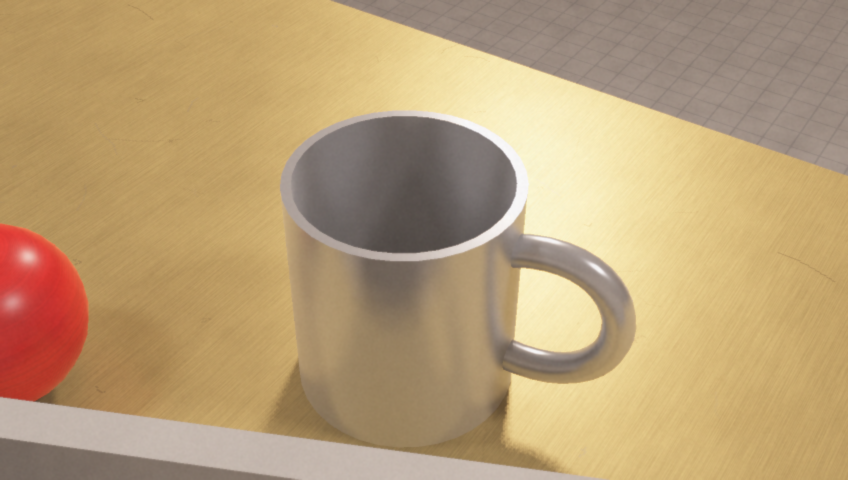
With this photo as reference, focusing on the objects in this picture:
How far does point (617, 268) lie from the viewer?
381 millimetres

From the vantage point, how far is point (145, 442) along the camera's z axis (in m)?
0.225

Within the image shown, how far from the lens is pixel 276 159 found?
0.431 m

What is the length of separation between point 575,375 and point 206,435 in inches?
4.87

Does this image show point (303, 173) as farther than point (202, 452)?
Yes

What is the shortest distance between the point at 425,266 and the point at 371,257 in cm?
1.4

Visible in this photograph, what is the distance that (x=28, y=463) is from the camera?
23.1 centimetres

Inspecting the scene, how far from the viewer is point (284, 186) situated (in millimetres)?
292

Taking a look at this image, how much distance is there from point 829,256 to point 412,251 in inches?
6.25

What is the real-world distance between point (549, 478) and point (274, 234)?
202 millimetres

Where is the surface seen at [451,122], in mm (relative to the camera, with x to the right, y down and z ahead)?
(8, -36, 317)

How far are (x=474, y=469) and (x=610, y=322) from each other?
85 mm

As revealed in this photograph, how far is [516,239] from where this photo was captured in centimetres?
28.9

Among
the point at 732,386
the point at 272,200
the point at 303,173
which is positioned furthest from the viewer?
the point at 272,200

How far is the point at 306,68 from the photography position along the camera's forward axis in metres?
0.486

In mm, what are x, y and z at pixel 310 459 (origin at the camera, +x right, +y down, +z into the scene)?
(-24, 47, 222)

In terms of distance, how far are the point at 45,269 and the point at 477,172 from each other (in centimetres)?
13.4

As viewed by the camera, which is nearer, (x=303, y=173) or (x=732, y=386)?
(x=303, y=173)

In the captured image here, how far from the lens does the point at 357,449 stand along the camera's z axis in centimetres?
22.4

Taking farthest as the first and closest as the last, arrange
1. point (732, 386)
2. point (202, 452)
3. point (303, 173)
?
1. point (732, 386)
2. point (303, 173)
3. point (202, 452)

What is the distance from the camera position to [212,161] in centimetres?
43.0

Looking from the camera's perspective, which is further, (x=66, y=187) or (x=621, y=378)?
(x=66, y=187)

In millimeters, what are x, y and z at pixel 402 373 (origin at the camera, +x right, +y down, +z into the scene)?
(-6, 38, 296)
